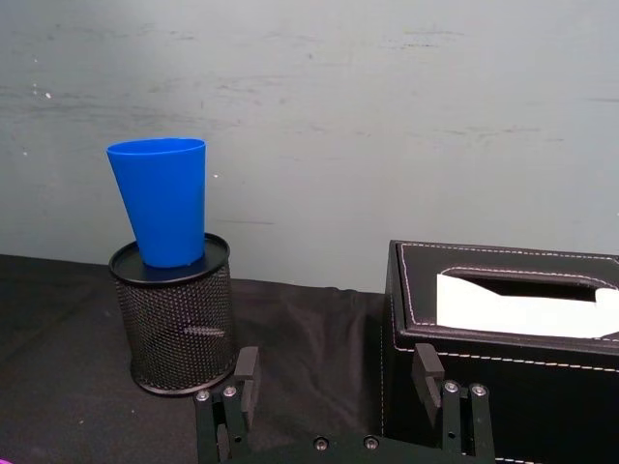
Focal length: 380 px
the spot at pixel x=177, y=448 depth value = 9.4 in
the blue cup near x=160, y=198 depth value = 9.3 in
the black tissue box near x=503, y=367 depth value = 7.7 in
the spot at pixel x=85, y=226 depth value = 31.8 in
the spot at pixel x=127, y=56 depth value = 25.8 in
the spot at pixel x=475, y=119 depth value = 23.8 in
